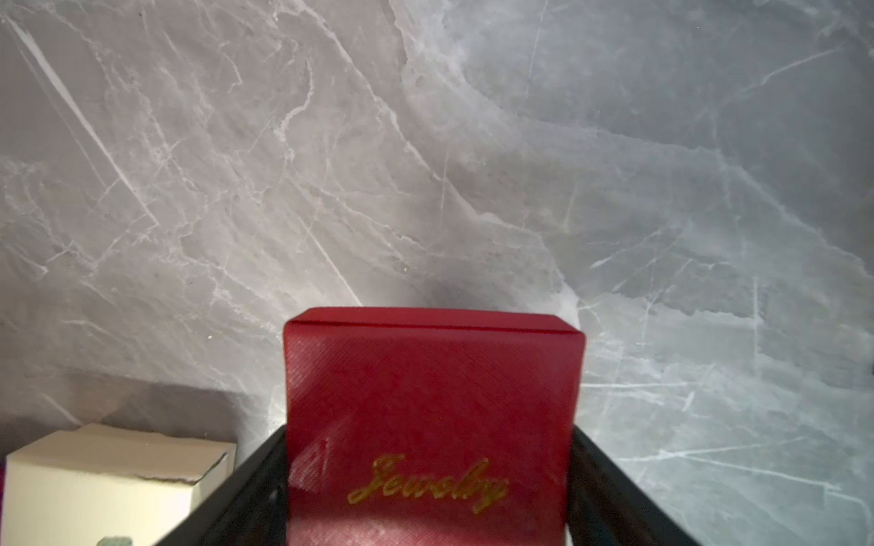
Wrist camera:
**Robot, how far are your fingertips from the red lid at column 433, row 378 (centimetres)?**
Roughly 2.5 cm

